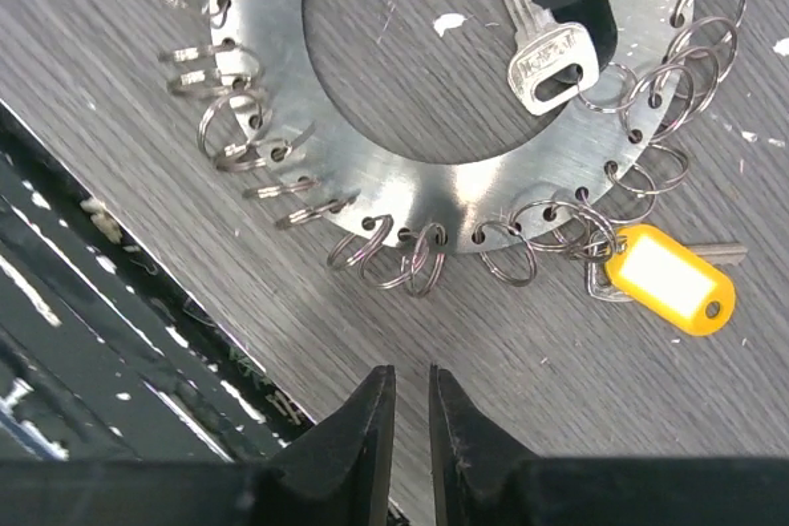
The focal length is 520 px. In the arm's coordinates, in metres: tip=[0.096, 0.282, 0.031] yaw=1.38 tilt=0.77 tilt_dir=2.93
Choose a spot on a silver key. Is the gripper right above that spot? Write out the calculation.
Silver key: pixel (550, 45)
Going straight down, the gripper lands at: (410, 366)
Error right in the picture ≈ 0.041 m
Error up in the picture ≈ 0.097 m
Picture right, in the arm's axes = (cos(yaw), sin(yaw)) = (cos(1.38), sin(1.38)) = (0.190, 0.982)
Picture up, in the arm's axes = (-sin(yaw), cos(yaw)) = (-0.982, 0.190)
Move = error right × picture right + error up × picture up = 0.041 × (0.190, 0.982) + 0.097 × (-0.982, 0.190) = (-0.087, 0.059) m
Goal = tip + move = (0.096, 0.282) + (-0.087, 0.059) = (0.009, 0.341) m
Distance to move = √((-0.087)² + 0.059²) = 0.105 m
Lined up (within 0.02 m)? 0.105 ≥ 0.02, so no
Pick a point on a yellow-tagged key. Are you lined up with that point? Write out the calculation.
Yellow-tagged key: pixel (666, 276)
Going straight down, the gripper lands at: (410, 366)
Error right in the picture ≈ 0.080 m
Error up in the picture ≈ 0.029 m
Picture right, in the arm's axes = (cos(yaw), sin(yaw)) = (cos(1.38), sin(1.38)) = (0.190, 0.982)
Picture up, in the arm's axes = (-sin(yaw), cos(yaw)) = (-0.982, 0.190)
Move = error right × picture right + error up × picture up = 0.080 × (0.190, 0.982) + 0.029 × (-0.982, 0.190) = (-0.013, 0.084) m
Goal = tip + move = (0.096, 0.282) + (-0.013, 0.084) = (0.083, 0.366) m
Distance to move = √((-0.013)² + 0.084²) = 0.085 m
Lined up (within 0.02 m)? 0.085 ≥ 0.02, so no
